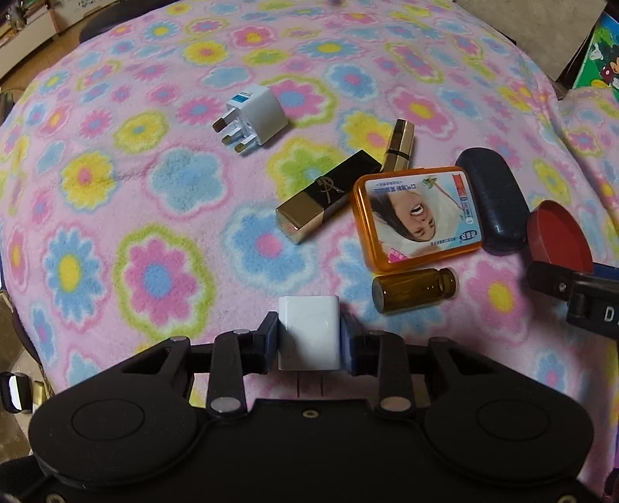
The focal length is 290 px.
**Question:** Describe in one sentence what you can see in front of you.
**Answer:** A black gripper is around a small white plug-in charger, above a pink flowery cloth scattered with small items such as a plug adapter, black and gold cosmetic tubes, a flat case and a little glass bottle.

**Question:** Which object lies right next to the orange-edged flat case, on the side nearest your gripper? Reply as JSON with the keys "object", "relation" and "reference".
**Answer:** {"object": "small amber glass vial", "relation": "next to", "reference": "orange-edged flat case"}

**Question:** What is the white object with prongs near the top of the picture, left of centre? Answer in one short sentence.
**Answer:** It is a white plug adapter with three prongs.

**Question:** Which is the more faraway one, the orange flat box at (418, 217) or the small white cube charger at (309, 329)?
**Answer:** the orange flat box

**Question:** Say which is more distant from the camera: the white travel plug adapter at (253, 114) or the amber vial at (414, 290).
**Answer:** the white travel plug adapter

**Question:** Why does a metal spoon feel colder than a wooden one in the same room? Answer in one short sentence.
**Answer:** Metal conducts heat away from your hand faster than wood does.

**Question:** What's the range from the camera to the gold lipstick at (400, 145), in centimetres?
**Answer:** around 19.3 cm

